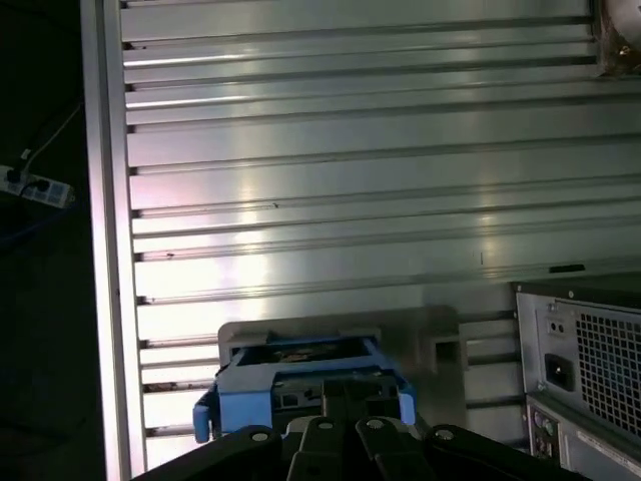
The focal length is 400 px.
When the surface at (357, 334) and the surface at (83, 379) are compared by camera distance, the farther is the surface at (83, 379).
In this image, the depth of the surface at (94, 124) is roughly 36 centimetres.
Along the camera's viewing axis, the surface at (201, 288) is 36 centimetres out.
The depth of the surface at (542, 445) is 34 centimetres.
